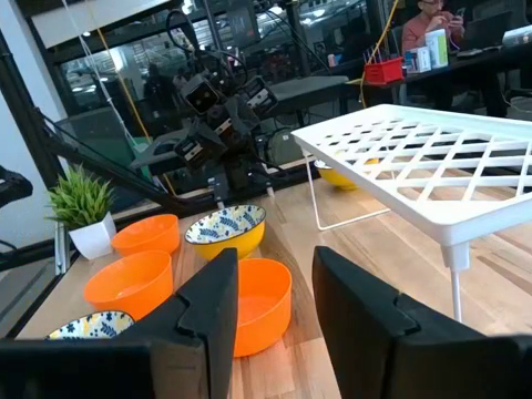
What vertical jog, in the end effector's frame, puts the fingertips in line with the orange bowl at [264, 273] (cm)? down 16.8 cm
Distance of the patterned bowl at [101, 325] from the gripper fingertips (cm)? about 34.0 cm
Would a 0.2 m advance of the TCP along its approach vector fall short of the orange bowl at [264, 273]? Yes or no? yes
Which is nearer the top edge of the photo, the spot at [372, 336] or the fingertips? the fingertips
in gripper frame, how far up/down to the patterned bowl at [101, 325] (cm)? down 20.3 cm
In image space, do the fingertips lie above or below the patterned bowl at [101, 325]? above
